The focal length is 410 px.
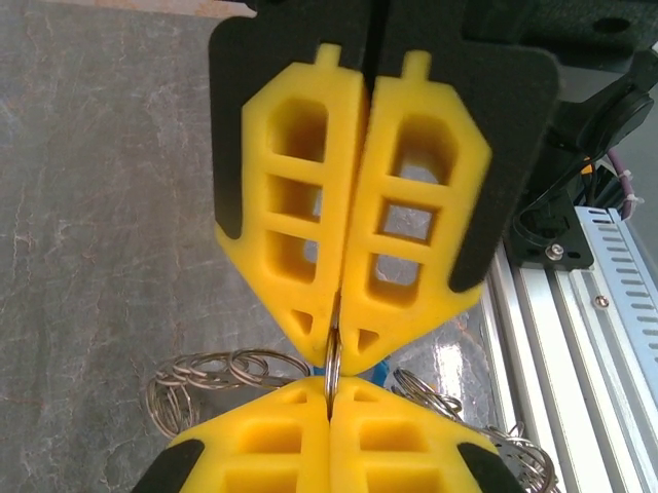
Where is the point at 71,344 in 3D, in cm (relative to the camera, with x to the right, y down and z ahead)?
(-17.0, 6.6, 27.0)

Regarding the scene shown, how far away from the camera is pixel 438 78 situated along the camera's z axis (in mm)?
60

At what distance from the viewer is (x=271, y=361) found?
0.275 m

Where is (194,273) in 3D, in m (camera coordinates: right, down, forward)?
(-0.098, 0.020, 0.308)

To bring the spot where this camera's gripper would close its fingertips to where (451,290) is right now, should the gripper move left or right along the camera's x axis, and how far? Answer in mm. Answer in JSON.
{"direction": "right", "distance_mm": 22}

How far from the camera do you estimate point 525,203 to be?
1.140 feet

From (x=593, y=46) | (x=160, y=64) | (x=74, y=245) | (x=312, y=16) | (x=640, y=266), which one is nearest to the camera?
(x=312, y=16)

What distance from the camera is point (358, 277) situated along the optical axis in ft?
0.253

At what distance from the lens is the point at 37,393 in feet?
0.824

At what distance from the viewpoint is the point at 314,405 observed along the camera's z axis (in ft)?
0.250

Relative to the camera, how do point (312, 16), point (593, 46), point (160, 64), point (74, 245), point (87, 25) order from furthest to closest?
point (87, 25) > point (160, 64) > point (74, 245) > point (593, 46) > point (312, 16)

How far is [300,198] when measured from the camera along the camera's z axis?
0.086m

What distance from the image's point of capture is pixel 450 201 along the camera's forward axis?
0.067m

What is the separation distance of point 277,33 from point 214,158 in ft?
0.081

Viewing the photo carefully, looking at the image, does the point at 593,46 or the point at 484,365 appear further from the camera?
the point at 484,365

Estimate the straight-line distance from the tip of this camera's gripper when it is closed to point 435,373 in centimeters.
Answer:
20.5

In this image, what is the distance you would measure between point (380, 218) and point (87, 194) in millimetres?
345

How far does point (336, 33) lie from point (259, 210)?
0.033 m

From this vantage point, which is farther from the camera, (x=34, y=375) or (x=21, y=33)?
(x=21, y=33)

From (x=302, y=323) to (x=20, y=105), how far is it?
461mm

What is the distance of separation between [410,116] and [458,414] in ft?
0.812

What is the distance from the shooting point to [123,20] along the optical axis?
503mm

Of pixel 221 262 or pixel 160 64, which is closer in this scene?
pixel 221 262

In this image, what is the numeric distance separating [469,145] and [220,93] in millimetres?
43

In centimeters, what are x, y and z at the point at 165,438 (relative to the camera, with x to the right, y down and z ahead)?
(-9.6, 11.6, 24.3)

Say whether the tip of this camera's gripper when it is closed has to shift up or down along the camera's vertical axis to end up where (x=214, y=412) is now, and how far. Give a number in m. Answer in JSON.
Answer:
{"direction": "down", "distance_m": 0.068}

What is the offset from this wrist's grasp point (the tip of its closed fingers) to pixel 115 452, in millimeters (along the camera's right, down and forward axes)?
(-124, 86, 143)
